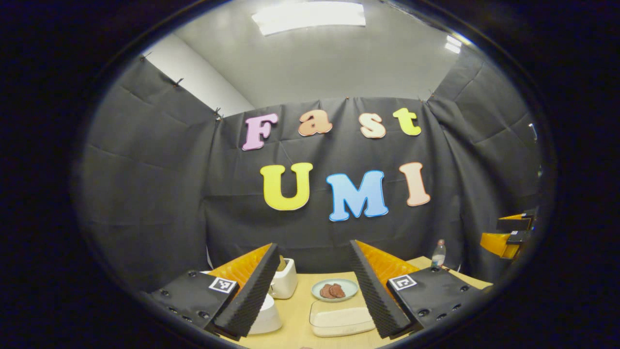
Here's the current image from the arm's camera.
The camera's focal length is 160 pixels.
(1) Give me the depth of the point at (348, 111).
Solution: 101.4 cm
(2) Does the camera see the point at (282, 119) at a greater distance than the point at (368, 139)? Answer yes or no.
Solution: Yes
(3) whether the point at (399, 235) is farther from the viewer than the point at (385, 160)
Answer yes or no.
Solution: No
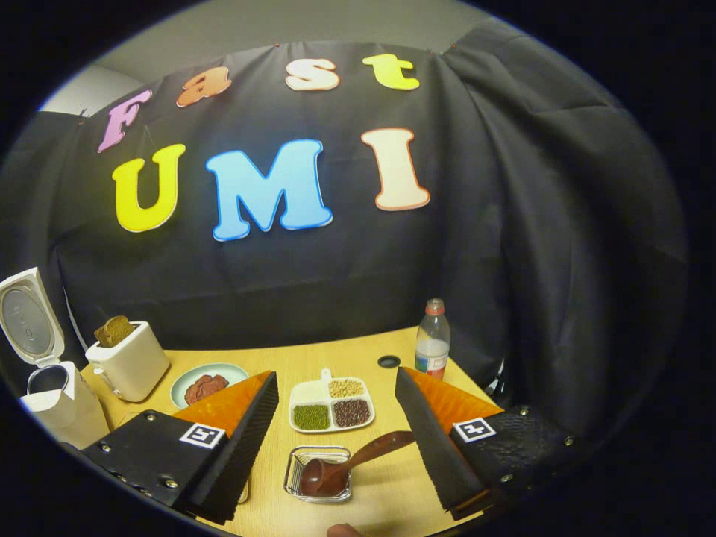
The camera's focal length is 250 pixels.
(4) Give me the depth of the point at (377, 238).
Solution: 68.4 cm
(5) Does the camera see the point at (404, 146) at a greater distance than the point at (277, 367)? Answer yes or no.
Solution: Yes
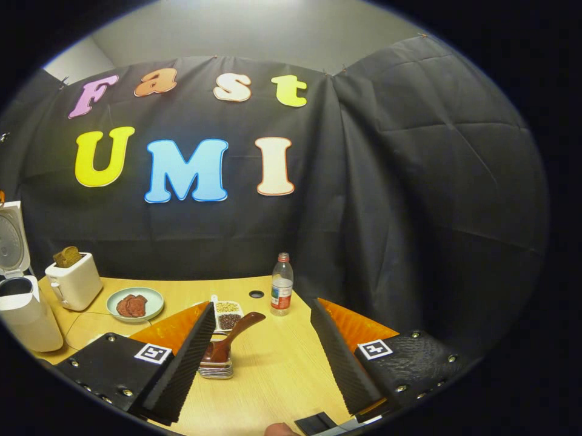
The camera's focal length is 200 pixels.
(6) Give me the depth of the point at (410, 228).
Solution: 61.9 cm
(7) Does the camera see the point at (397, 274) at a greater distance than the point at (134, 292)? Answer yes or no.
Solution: Yes
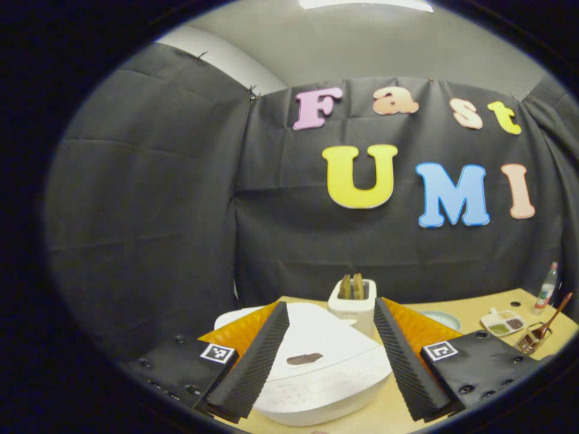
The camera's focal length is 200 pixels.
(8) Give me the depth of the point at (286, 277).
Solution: 89.1 cm
